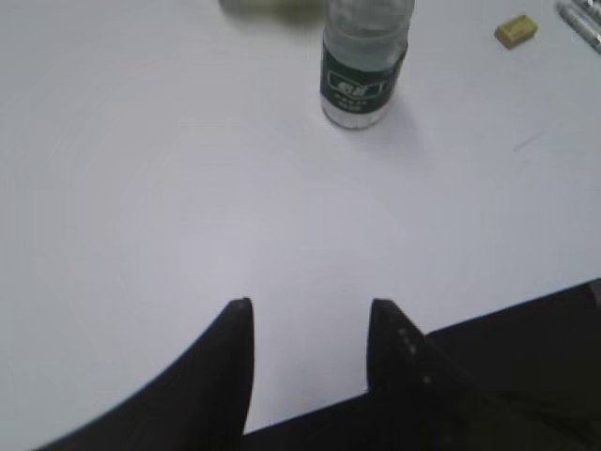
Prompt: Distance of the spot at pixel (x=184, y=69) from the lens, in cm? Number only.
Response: 41.8

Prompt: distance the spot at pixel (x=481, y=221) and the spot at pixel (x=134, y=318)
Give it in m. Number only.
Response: 0.269

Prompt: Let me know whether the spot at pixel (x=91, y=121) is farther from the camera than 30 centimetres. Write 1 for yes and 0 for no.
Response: 1

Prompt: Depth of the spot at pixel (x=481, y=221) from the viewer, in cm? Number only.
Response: 36.2

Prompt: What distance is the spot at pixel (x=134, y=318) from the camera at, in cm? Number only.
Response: 32.9

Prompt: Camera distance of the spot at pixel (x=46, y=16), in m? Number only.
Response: 0.442

